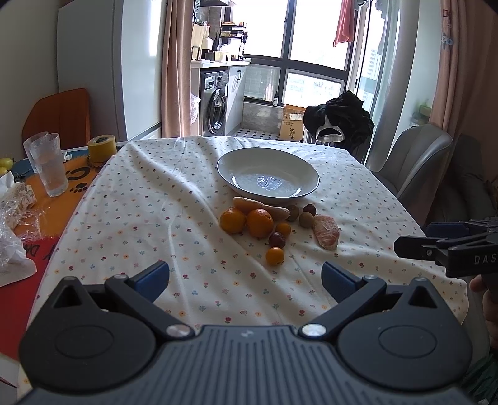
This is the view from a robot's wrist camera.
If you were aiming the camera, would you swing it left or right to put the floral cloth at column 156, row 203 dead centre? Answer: left
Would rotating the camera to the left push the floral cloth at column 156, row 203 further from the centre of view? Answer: no
